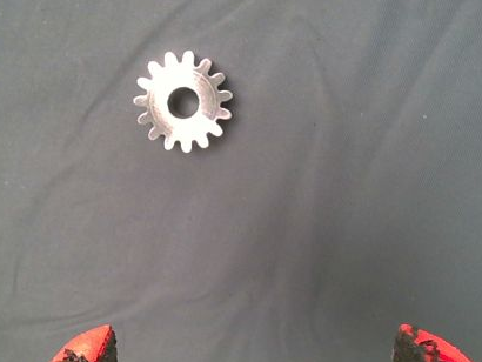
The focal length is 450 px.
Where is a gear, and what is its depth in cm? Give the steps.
Location: (178, 75)
Edges: (150, 63), (208, 133)
Span in pixels = sqrt((208 - 150)^2 + (133 - 63)^2) = 91 px
Actual span: about 4.8 cm
Distance = focal length * actual span / span in pixels = 450 * 4.8 / 91 = 23.7 cm
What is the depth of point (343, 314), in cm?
29.0
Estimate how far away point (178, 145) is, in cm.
26.1
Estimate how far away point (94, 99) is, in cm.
25.4
